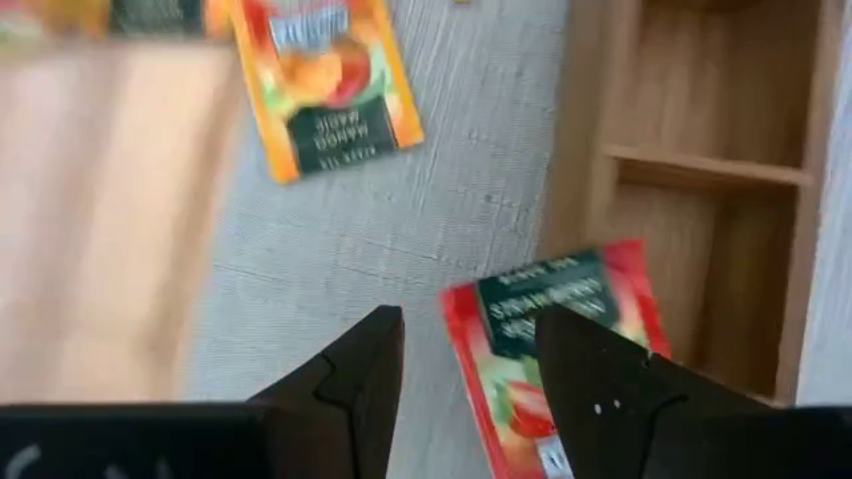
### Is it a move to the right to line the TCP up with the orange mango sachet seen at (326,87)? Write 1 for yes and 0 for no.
0

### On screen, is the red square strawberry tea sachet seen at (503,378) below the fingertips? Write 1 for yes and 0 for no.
1

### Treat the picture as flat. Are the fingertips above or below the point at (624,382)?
above

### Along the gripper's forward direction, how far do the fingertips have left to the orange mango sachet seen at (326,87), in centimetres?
9.5 cm

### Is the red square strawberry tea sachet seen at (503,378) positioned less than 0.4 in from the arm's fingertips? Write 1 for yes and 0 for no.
0

